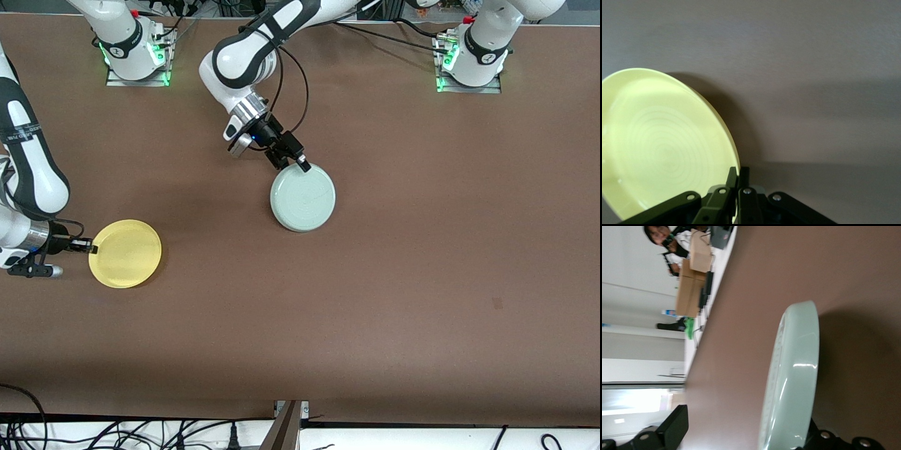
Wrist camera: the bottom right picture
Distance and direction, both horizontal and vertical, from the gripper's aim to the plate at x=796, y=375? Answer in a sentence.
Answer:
The sideways and vertical offset from the gripper's axis to the plate at x=796, y=375 is 38 mm to the right and 44 mm up.
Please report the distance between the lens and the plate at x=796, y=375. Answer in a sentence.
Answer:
The camera is separated from the plate at x=796, y=375 by 116 mm.
